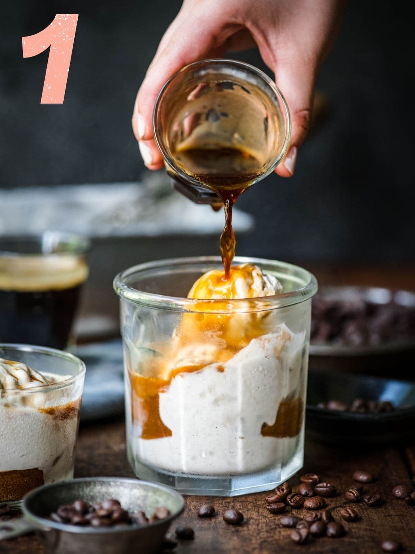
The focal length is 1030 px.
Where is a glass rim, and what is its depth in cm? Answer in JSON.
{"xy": [214, 304], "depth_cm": 44.4}
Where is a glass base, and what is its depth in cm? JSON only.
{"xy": [221, 481], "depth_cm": 46.1}
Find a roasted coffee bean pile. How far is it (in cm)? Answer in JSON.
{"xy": [103, 515], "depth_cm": 40.1}
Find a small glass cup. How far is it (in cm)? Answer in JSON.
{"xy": [213, 378], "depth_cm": 44.9}
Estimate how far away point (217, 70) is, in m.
0.498
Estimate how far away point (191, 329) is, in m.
0.450
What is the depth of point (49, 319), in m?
0.641
